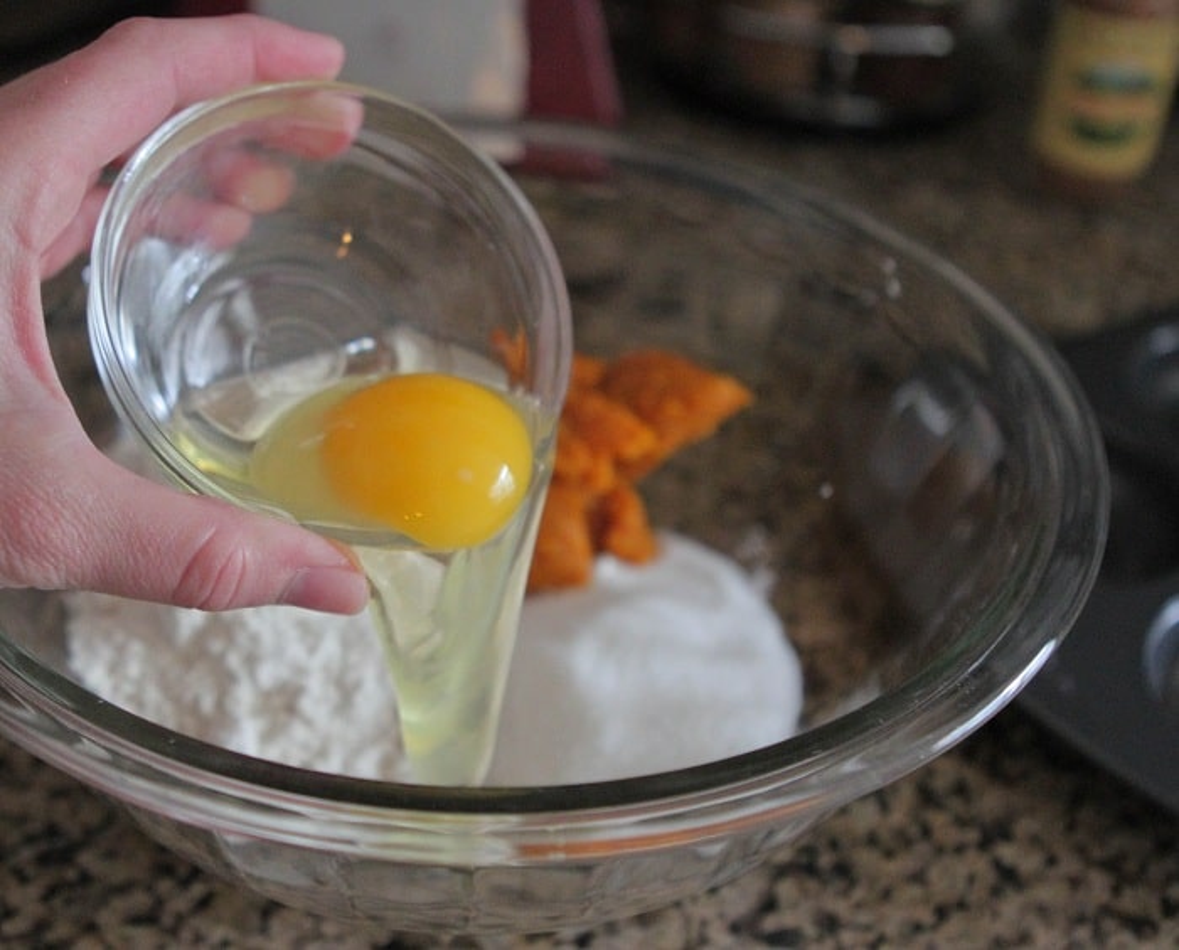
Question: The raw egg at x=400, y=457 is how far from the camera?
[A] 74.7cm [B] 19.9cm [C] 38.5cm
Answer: [C] 38.5cm

